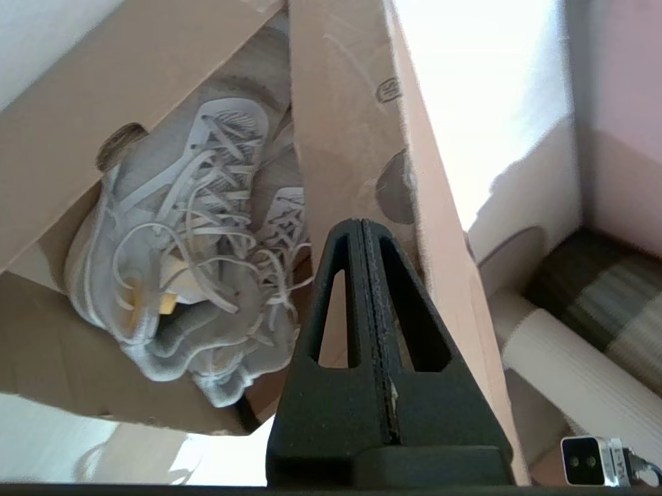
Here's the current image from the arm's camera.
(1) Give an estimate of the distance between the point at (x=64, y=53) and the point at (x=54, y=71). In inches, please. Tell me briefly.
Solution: ~0.5 inches
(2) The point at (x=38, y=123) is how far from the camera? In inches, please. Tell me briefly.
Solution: About 9.2 inches from the camera.
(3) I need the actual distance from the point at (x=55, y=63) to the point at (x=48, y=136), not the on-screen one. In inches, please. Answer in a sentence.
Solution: I'd say 2.1 inches.
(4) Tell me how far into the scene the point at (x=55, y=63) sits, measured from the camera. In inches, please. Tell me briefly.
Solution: 9.9 inches or so.
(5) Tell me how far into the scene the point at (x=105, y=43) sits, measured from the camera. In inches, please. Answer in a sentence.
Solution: I'd say 9.6 inches.
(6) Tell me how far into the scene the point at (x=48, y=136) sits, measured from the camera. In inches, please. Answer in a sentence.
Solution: The point at (x=48, y=136) sits about 9.0 inches away.
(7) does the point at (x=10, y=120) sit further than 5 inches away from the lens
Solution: Yes.
